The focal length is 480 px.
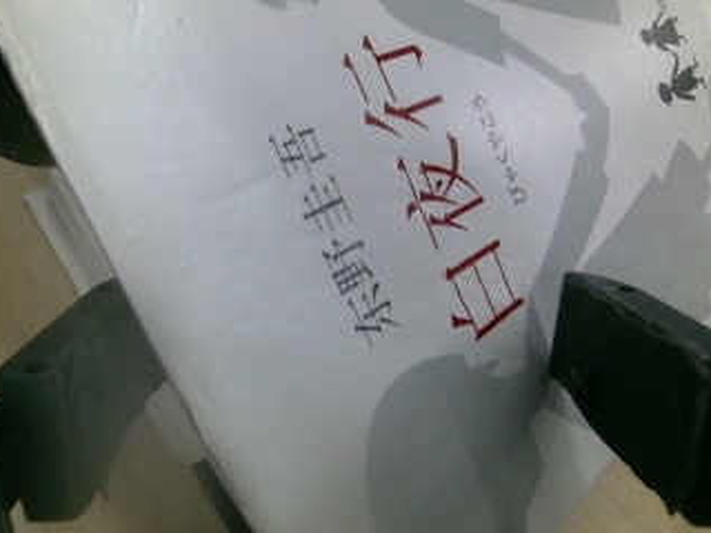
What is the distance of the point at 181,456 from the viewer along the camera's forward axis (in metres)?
0.118

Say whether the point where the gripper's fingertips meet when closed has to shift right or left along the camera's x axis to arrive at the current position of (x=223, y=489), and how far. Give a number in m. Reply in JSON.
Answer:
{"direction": "left", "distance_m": 0.032}

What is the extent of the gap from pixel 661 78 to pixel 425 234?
0.293 ft

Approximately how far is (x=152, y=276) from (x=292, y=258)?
0.064ft

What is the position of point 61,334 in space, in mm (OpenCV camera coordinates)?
(-41, 10, 64)

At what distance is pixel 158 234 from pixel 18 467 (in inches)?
1.36

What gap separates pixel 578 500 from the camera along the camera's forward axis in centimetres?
9.3

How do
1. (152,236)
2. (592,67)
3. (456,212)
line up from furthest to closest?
1. (592,67)
2. (456,212)
3. (152,236)

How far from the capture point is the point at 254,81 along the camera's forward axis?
0.069 meters

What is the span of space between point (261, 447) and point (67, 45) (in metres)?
0.057

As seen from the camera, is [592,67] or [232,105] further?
[592,67]

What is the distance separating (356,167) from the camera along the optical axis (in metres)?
0.076

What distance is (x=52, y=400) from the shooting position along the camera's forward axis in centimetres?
5.6

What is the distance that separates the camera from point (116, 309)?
72 millimetres

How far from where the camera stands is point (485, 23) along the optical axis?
0.309 ft

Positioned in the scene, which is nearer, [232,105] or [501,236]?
[232,105]

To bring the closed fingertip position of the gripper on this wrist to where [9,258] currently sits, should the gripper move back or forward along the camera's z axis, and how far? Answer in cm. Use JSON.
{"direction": "forward", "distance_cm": 1.8}

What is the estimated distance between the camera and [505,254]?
90 mm

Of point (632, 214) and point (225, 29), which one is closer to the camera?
point (225, 29)

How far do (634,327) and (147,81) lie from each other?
0.077 m

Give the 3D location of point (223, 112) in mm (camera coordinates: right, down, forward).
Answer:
(-19, -22, 66)

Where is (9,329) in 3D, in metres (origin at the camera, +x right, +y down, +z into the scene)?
(-0.092, 0.017, 0.121)

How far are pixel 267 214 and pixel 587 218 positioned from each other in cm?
6.9

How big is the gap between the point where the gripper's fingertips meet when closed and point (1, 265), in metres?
0.102

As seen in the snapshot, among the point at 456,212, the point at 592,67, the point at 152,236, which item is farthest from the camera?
the point at 592,67

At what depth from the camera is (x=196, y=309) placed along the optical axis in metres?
0.062

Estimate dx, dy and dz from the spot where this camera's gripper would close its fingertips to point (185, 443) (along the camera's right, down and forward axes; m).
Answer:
(-0.042, 0.039, 0.007)
